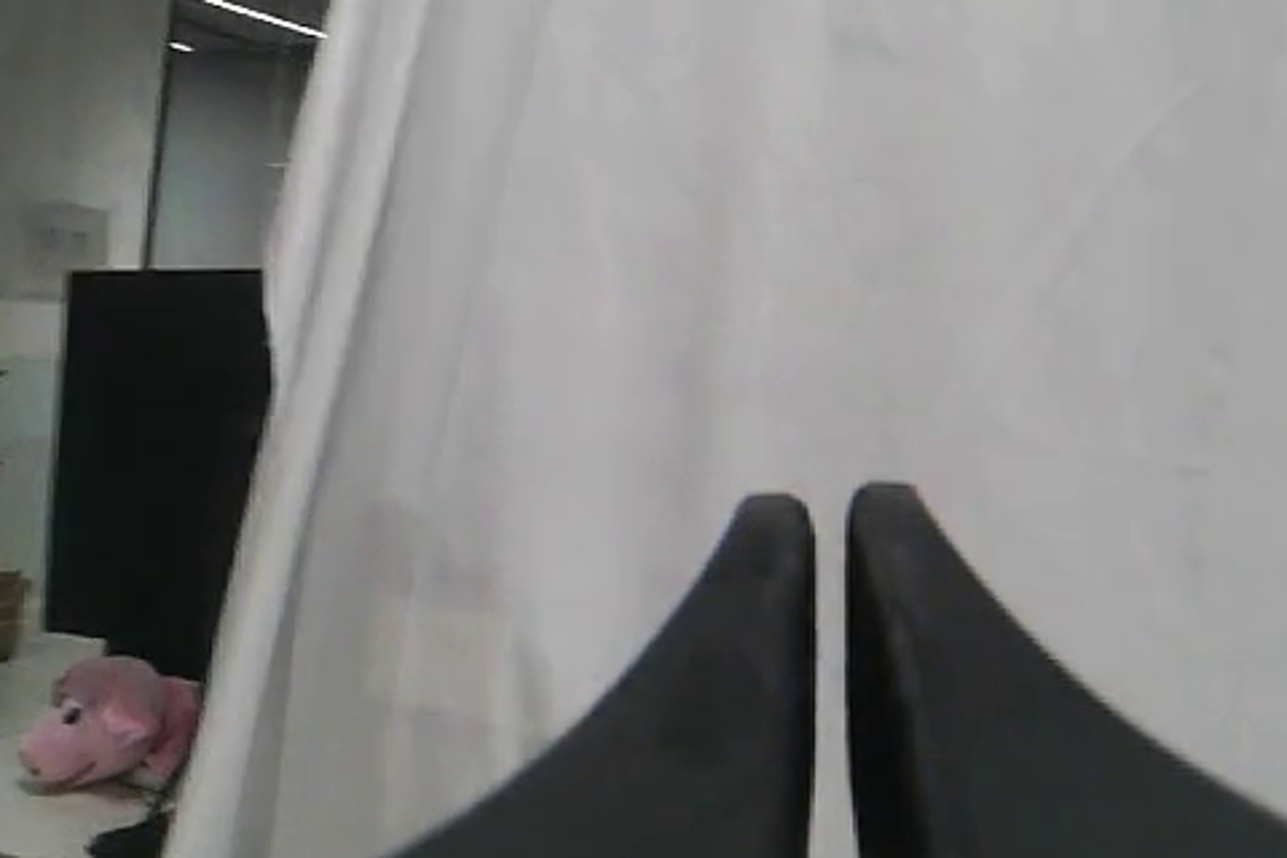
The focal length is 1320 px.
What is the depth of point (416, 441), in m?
0.978
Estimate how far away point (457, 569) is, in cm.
95.3
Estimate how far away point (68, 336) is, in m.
1.362
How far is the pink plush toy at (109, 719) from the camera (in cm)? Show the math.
True span ≈ 11.6 cm
Opposite edges: (109, 658), (109, 776)
Span in pixels = 776 − 658 = 118 px
Depth = focal length × true span / span in pixels = 1320 × 11.6 / 118 = 129.8 cm
